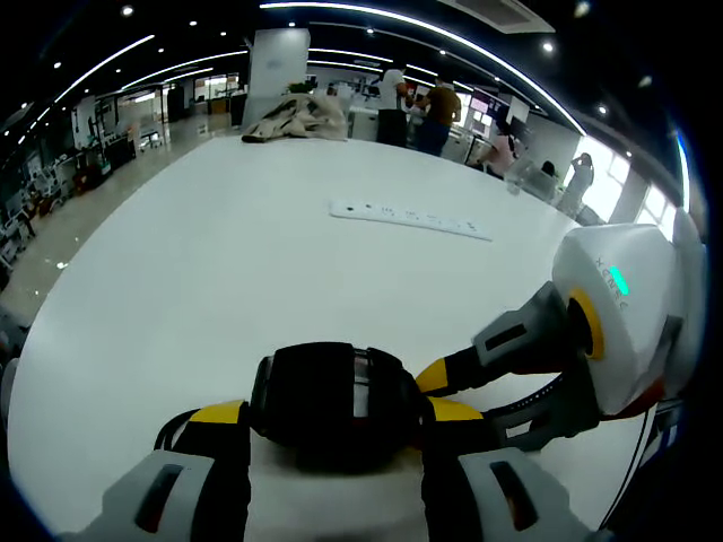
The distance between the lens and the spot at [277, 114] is 76.4 centimeters.
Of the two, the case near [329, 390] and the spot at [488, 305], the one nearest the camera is the case near [329, 390].
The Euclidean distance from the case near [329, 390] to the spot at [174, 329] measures 17.5 centimeters.
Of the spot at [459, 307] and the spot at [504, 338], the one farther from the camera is the spot at [459, 307].
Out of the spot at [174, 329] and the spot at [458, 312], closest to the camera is the spot at [174, 329].
